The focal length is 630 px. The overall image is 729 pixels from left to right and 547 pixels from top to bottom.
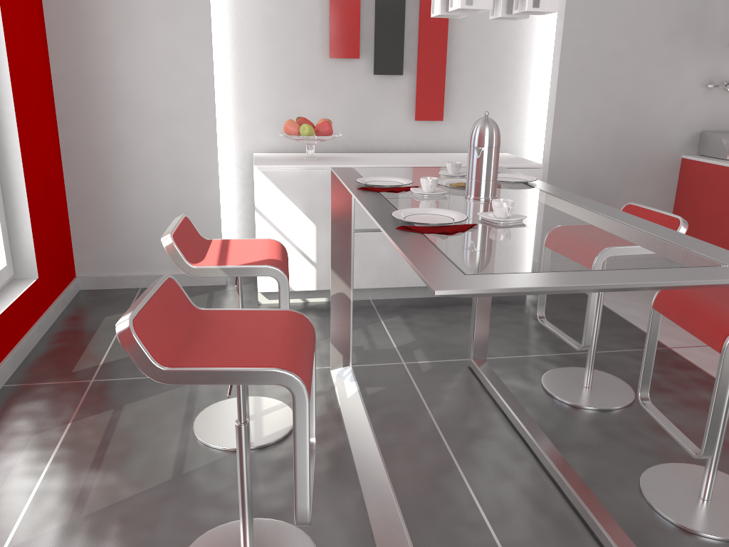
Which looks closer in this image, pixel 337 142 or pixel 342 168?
pixel 342 168

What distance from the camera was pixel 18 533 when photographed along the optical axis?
6.49 feet

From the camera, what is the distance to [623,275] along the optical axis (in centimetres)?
132

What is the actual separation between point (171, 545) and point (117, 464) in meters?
0.53

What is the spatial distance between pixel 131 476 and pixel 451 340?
1.84 m

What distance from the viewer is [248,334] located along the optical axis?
5.39 feet

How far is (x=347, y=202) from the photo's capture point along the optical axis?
9.25ft

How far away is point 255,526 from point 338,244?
4.28ft

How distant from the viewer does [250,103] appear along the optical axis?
4.23 meters

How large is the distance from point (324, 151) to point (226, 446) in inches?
98.4

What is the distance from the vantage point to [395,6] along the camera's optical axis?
4.15 metres

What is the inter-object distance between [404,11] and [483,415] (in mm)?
2763

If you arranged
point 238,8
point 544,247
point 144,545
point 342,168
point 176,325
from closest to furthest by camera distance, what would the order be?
1. point 544,247
2. point 176,325
3. point 144,545
4. point 342,168
5. point 238,8

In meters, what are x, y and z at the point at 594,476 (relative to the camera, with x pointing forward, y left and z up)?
(2.32, -0.85, -0.75)

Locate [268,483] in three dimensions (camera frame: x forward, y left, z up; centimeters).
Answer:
(225, 34, -75)

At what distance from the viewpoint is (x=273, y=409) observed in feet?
8.93

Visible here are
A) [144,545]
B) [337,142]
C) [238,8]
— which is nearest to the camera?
[144,545]

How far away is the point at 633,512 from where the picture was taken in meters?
2.13

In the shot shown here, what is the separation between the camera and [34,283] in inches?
134

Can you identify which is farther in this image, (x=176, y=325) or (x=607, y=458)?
(x=607, y=458)

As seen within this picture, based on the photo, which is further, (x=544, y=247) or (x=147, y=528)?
(x=147, y=528)

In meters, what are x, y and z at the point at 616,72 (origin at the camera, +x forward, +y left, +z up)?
(4.37, -1.74, 1.39)

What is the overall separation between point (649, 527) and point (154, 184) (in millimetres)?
3362
